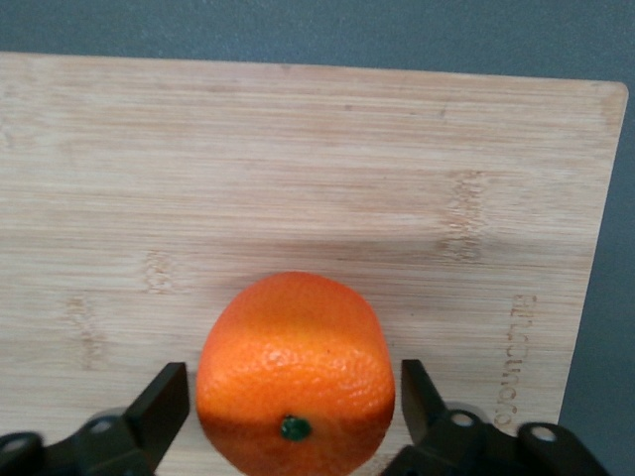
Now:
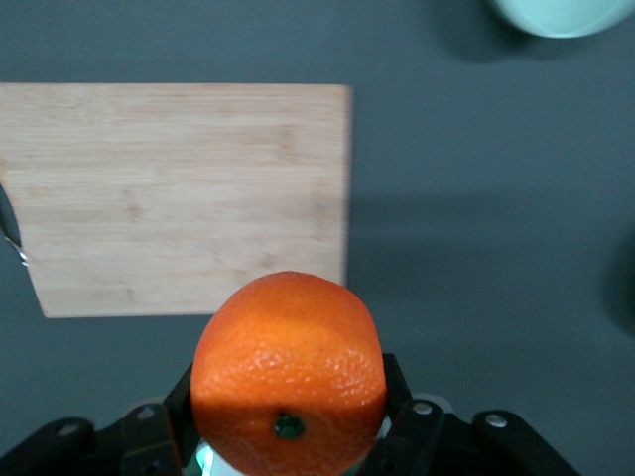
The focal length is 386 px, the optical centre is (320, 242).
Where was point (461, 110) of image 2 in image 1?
out of view
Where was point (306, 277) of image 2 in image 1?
moved
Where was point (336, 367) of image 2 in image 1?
moved
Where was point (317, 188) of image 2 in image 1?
[517, 323]
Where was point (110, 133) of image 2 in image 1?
[52, 170]
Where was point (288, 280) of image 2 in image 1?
moved
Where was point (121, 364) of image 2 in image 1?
out of view
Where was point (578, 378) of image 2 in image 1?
out of view
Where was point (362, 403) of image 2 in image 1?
moved
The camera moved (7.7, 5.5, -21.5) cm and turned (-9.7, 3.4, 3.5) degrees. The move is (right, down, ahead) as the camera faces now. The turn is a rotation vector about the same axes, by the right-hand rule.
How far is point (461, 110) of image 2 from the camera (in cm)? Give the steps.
Same point in image 1: out of view, so can't triangulate
Depth ~ 37.8 cm
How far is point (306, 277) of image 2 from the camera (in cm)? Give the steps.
Same point in image 1: it moved, so can't triangulate
Depth ~ 15.0 cm
